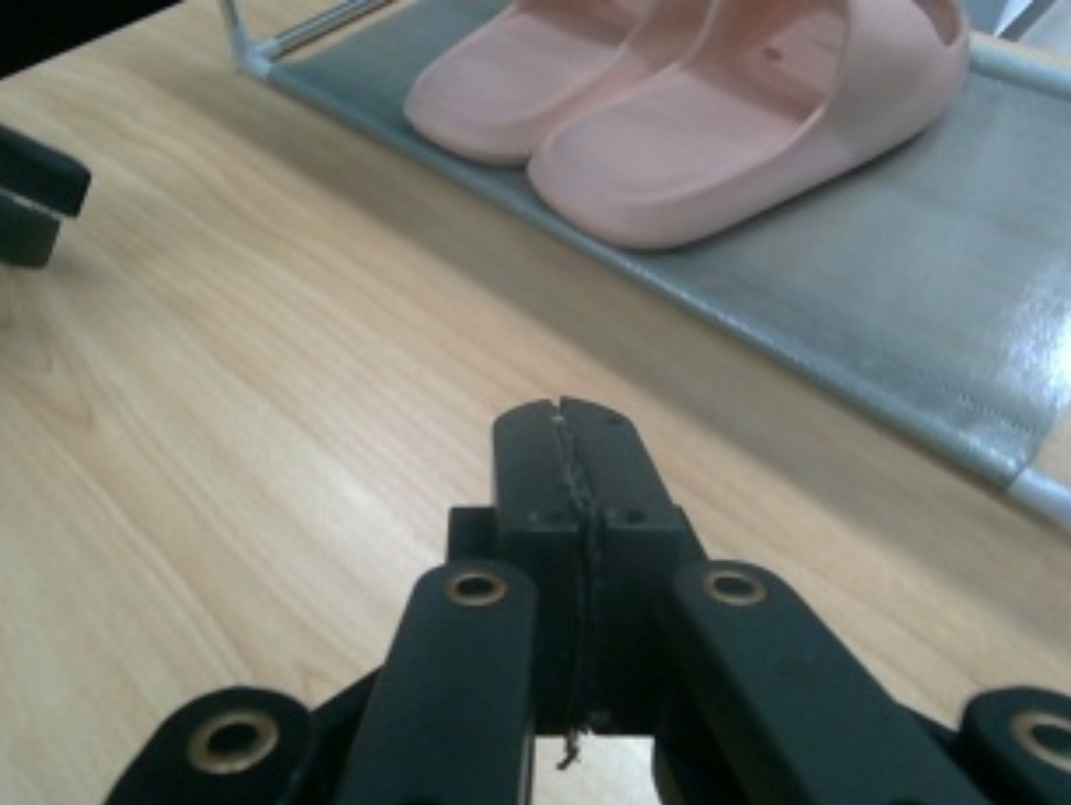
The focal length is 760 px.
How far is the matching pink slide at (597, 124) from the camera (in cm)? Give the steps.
Real span ~ 24.6 cm
Endpoints: (414, 124), (929, 124)
Span in the image = 929 - 414 = 515 px
Depth = focal length * real span / span in the image = 760 * 24.6 / 515 = 36.3 cm
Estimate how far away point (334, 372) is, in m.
0.306
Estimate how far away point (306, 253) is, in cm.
35.1
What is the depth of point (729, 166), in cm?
31.8
